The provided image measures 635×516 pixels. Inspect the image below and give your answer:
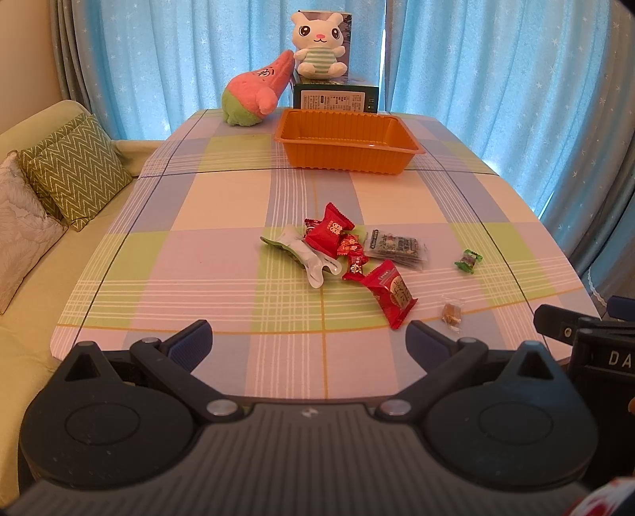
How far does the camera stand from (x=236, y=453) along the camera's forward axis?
4.5cm

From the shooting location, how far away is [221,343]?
0.289 m

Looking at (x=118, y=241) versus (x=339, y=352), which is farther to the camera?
(x=118, y=241)

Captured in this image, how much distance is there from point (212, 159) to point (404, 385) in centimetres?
53.5

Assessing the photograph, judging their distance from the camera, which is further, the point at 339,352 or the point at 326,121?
the point at 326,121

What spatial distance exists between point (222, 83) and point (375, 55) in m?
0.552

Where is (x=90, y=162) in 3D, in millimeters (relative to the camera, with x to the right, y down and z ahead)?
(-869, -354, 903)

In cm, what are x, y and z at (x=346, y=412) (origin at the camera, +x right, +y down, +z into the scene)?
(0.8, 3.5, 5.9)

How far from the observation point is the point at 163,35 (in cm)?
83.8

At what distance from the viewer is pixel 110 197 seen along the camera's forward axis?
39.69 inches

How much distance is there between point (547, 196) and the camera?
3.059 feet

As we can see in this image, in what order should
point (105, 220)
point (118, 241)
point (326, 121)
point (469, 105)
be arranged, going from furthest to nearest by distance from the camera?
1. point (105, 220)
2. point (469, 105)
3. point (326, 121)
4. point (118, 241)

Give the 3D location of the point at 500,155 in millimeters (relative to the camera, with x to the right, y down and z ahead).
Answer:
(737, -371, 931)

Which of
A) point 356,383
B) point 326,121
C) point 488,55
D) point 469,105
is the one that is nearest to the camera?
point 356,383

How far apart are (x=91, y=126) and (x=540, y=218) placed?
6.548ft

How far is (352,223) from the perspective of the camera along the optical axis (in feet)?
1.301

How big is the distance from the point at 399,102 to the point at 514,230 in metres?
0.675

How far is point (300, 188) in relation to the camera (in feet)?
1.635

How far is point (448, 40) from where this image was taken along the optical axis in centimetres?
69.3

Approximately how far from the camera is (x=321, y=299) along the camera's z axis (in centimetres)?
33.6

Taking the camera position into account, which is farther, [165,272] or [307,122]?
[307,122]

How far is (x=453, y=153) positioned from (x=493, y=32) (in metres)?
0.515

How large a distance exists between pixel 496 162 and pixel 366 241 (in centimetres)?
92.6
